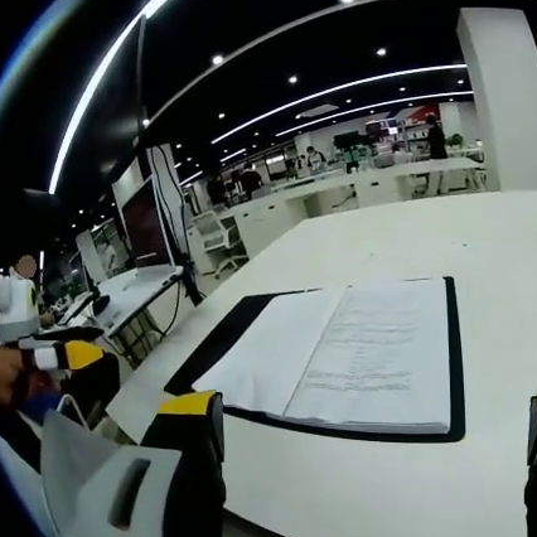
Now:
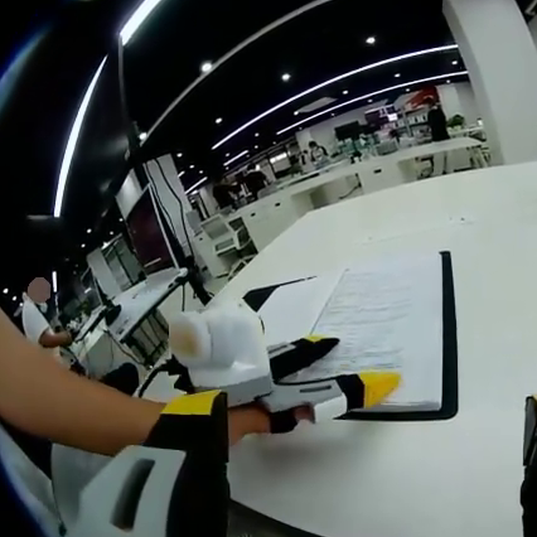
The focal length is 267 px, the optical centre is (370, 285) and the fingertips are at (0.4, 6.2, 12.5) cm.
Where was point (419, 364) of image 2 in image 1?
[426, 388]
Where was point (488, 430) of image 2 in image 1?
[491, 451]
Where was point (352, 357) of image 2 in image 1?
[359, 376]
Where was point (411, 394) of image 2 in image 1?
[420, 416]
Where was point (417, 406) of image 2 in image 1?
[426, 428]
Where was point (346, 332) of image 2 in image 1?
[351, 350]
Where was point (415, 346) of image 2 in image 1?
[422, 369]
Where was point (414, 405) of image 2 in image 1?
[422, 427]
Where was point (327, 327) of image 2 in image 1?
[332, 343]
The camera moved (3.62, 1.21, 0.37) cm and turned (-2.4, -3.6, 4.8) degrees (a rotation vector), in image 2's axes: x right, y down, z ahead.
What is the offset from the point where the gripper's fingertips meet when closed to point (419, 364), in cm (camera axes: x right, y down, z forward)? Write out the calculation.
Same point in image 1: (426, 388)
Lens distortion: too large to triangulate
Estimated depth ≈ 26.2 cm
Right of the camera ≈ 5.0 cm
Down from the camera ≈ 8.2 cm
Offset = (right, down, depth) - fingertips = (5.0, 8.2, 26.2) - (0.4, 6.2, 12.5) = (4.6, 2.0, 13.7) cm
Between the fingers? no
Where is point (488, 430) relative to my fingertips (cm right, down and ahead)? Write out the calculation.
Same point in image 1: (491, 451)
Lens distortion: too large to triangulate
Estimated depth ≈ 18.5 cm
Right of the camera ≈ 9.9 cm
Down from the camera ≈ 12.3 cm
Offset = (right, down, depth) - fingertips = (9.9, 12.3, 18.5) - (0.4, 6.2, 12.5) = (9.5, 6.1, 6.0) cm
Between the fingers? no
